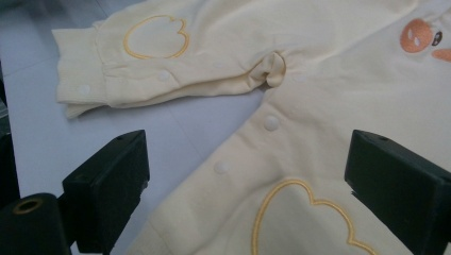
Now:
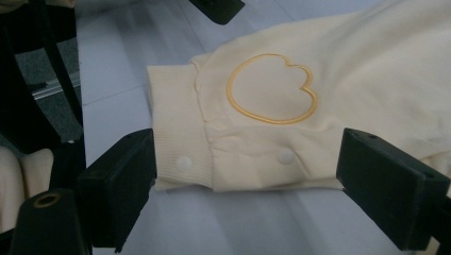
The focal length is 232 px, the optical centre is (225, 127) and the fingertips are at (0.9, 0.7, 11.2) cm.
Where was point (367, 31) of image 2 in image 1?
out of view
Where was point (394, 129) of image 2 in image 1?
[246, 50]
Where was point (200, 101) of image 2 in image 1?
[99, 50]
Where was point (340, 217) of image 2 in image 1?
[208, 113]
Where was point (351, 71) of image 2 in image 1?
[216, 17]
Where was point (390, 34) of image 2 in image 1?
out of view
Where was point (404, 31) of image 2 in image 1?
out of view
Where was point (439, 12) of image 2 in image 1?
out of view
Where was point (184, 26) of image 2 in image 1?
[94, 8]
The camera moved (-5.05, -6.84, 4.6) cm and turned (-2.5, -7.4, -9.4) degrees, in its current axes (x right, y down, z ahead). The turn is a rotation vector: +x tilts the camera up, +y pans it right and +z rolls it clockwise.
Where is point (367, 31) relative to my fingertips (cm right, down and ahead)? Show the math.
Same point in image 1: out of view, so can't triangulate
Depth ≈ 16.7 cm
Right of the camera ≈ 10.4 cm
Down from the camera ≈ -7.0 cm
Offset = (right, down, depth) − fingertips = (10.4, -7.0, 16.7) − (0.9, 0.7, 11.2) = (9.5, -7.7, 5.5) cm
Between the fingers? no
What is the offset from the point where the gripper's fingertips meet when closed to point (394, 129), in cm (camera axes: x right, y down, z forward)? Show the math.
Same point in image 1: (246, 50)
Lens distortion: small
Without the rotation = (246, 50) rotated by (2.5, 7.4, 9.4) degrees = (291, 44)
Parallax in x = 291 − 394 = -103 px
Pixels from centre = 291 − 225 = 66 px
Depth = (focal length × move right − pixels from centre × move ahead) / parallax = (232 × (-5.05) − 66 × 4.6) / (-103) = (-1171.6 − 303.6) / (-103) = -1475.2 / (-103) = 14.3 cm
Right of the camera = (x − centre x) × depth / focal length = (394 − 225) × 14.3 / 232 = 10.4 cm
Down from the camera = (y − centre y) × depth / focal length = (129 − 127) × 14.3 / 232 = 0.1 cm
Offset = (right, down, depth) − fingertips = (10.4, 0.1, 14.3) − (0.9, 0.7, 11.2) = (9.5, -0.6, 3.1) cm
Between the fingers? no
